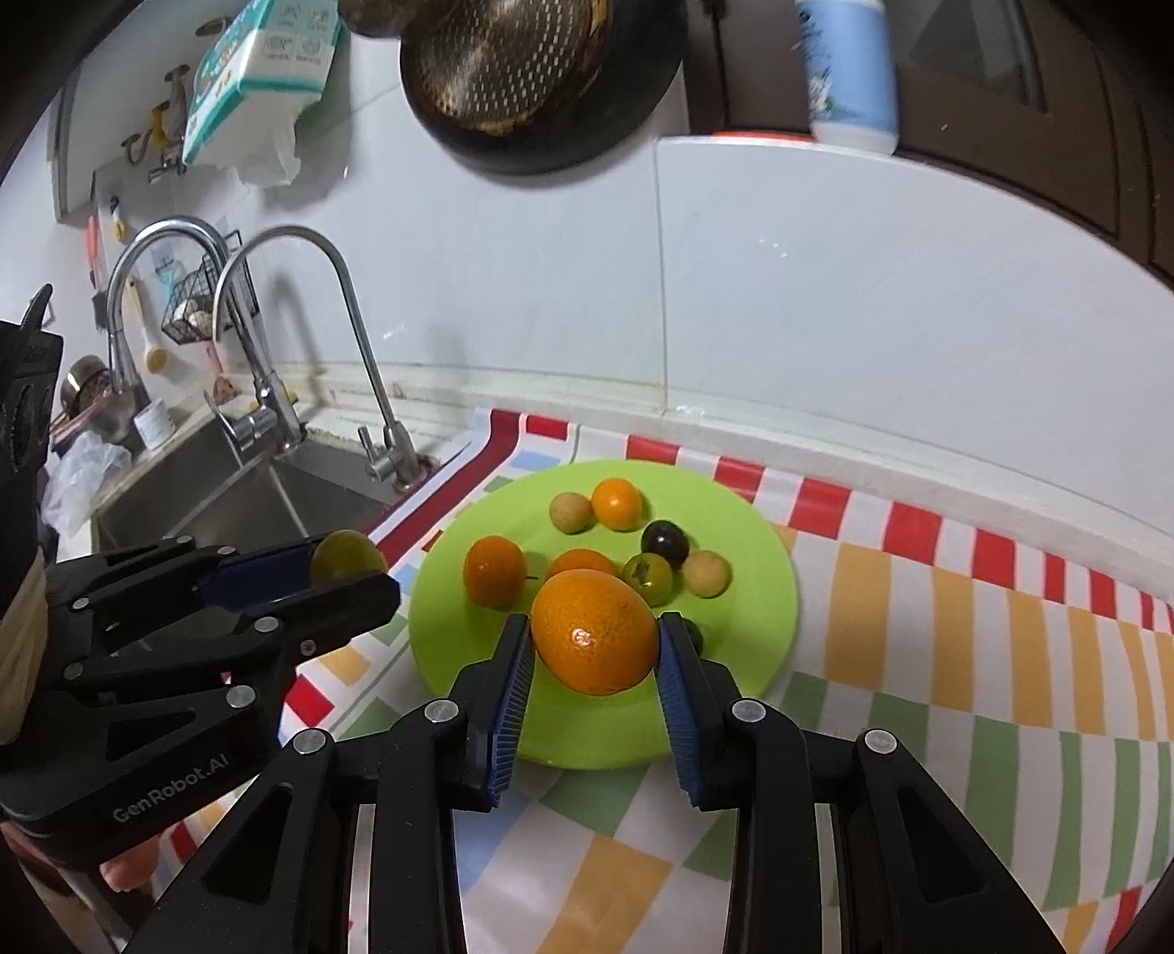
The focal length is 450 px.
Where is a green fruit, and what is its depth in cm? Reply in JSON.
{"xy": [650, 574], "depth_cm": 23.6}
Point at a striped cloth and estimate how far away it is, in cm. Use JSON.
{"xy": [588, 866], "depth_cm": 14.6}
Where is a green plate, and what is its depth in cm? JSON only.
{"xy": [748, 627], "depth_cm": 21.9}
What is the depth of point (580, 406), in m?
0.36
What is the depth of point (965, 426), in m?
0.23
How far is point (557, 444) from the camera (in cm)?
38.0
